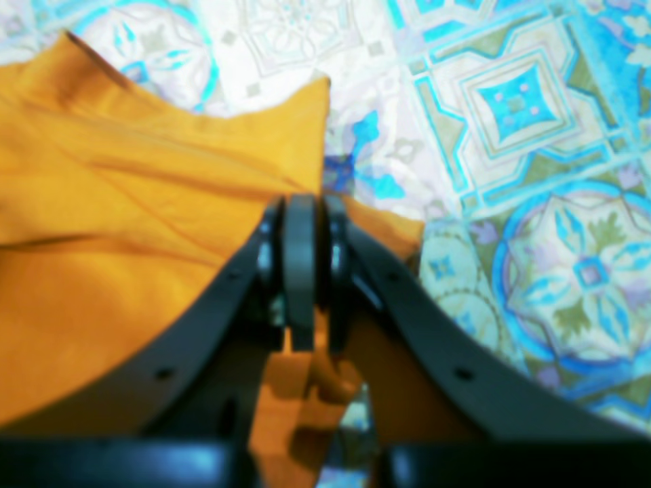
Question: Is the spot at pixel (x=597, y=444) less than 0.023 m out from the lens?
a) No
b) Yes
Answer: a

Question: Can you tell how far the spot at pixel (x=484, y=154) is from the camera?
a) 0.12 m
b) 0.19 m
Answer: b

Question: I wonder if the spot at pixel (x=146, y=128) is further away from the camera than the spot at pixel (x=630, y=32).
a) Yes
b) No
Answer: b

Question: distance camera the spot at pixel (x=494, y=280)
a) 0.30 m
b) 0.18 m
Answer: b

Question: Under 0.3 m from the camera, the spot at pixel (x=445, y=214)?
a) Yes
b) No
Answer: a

